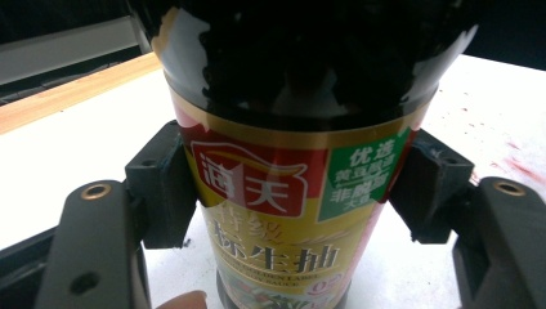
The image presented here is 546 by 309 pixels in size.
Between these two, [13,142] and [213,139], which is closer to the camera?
[213,139]

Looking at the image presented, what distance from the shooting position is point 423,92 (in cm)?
5.8

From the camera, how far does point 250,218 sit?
2.99 inches

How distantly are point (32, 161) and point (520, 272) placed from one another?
0.295m

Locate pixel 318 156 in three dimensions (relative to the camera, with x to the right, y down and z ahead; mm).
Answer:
(10, 0, 60)

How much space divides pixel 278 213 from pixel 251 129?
0.025 metres

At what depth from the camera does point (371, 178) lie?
6.9 cm

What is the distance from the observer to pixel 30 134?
0.814ft

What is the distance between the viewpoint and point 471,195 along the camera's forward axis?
7.9 cm

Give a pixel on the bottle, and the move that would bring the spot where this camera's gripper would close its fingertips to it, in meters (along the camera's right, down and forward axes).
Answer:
(290, 160), offset (-0.001, 0.006, -0.046)

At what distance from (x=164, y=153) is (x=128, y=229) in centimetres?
2.5

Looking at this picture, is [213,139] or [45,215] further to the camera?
[45,215]

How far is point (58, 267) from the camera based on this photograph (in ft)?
0.174

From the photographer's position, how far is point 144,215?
3.05 inches

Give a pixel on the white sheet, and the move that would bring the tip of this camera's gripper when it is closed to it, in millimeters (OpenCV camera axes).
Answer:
(66,169), offset (-179, 17, 126)

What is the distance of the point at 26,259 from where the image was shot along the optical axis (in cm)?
6.6

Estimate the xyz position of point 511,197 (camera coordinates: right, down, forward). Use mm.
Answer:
(60, 11, 70)

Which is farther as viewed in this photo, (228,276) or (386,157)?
(228,276)

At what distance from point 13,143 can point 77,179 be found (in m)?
0.062
